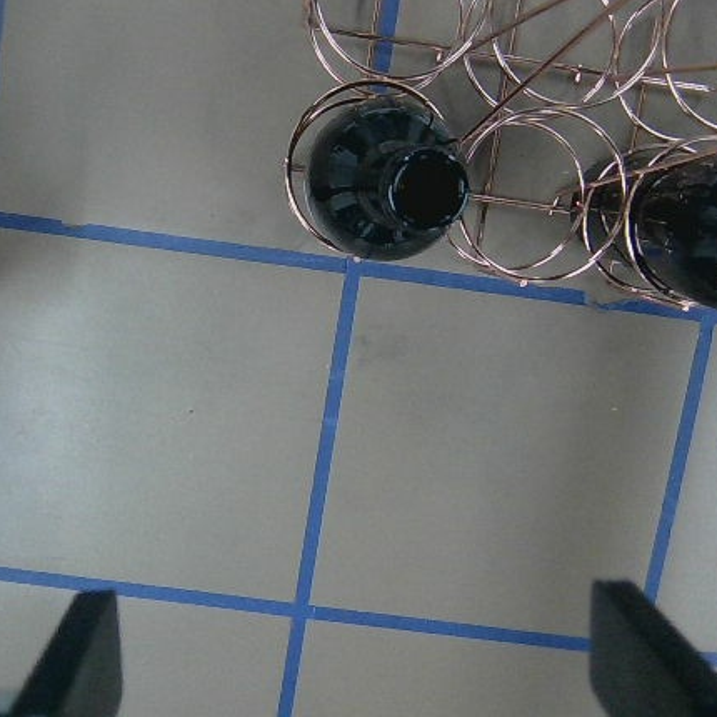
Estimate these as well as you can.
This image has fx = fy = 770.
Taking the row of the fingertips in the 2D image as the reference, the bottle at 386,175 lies above it.
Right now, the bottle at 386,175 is 13.9 cm from the gripper tips.
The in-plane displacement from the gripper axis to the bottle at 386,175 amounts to 1.8 cm to the right and 9.6 cm up.
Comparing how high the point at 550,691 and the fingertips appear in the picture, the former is lower.
